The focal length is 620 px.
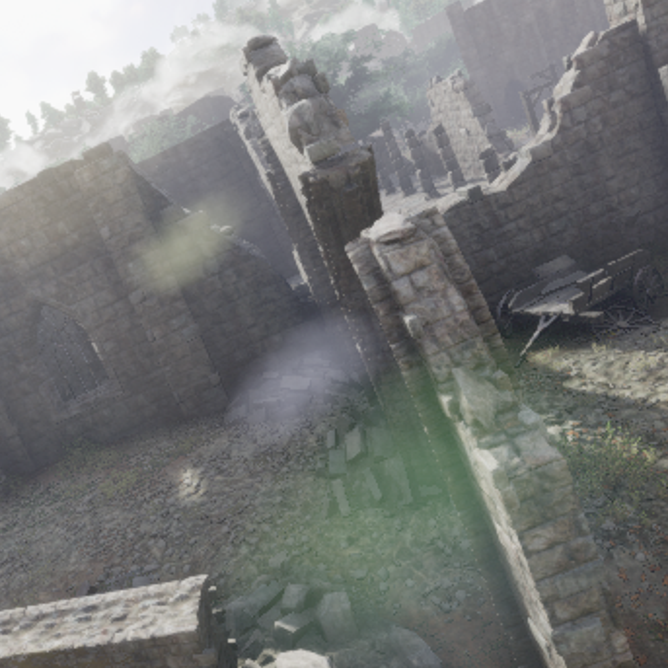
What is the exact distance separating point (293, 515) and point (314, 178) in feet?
20.1

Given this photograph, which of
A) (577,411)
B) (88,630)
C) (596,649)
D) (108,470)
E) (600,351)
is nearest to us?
(596,649)

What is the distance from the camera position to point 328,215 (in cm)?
835

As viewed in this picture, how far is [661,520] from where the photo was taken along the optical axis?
9.24 meters

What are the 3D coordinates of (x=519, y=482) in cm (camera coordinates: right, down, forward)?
(148, 121, 558)

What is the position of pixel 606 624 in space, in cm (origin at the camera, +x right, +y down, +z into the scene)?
(233, 254, 612)

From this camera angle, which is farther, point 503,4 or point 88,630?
point 503,4

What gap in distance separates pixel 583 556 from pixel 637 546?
145 inches

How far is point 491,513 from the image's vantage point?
641 cm

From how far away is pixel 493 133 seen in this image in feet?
89.9

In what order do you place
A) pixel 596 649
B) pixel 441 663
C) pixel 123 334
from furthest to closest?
1. pixel 123 334
2. pixel 441 663
3. pixel 596 649

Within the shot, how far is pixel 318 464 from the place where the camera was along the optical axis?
12141 millimetres

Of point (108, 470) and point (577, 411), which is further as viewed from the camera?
point (108, 470)

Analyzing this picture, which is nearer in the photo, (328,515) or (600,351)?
(328,515)

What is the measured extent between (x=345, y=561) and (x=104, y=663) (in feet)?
13.4

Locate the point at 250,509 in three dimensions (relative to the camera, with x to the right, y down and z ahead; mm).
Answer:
(-1624, 3206, 11578)

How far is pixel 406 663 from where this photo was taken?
8148 millimetres

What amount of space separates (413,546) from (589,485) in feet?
8.85

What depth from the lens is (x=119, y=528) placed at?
1204cm

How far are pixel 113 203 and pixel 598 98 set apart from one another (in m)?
12.4

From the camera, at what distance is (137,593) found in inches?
297

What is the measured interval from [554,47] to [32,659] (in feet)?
197

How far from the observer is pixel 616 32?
1619 cm
